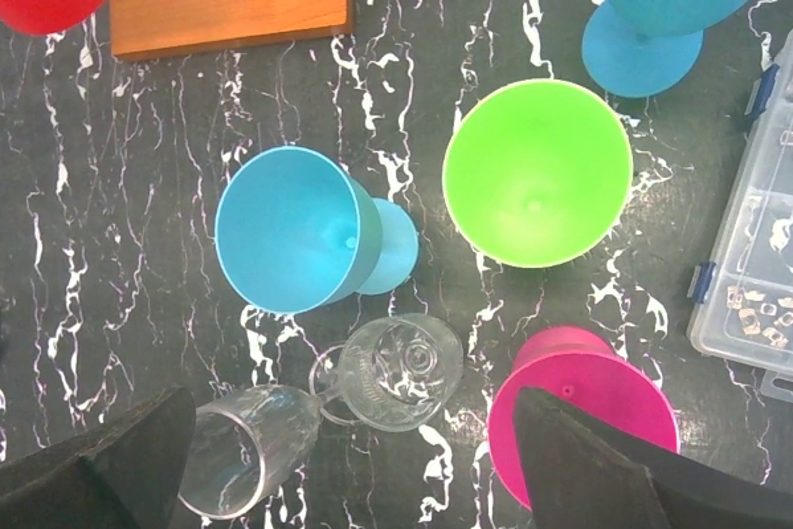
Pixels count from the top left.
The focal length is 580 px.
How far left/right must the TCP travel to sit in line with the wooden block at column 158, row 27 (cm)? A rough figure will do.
15 to the left
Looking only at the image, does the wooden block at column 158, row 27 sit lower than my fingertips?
no
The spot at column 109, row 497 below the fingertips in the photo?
yes
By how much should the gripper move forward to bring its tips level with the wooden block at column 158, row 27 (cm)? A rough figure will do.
41
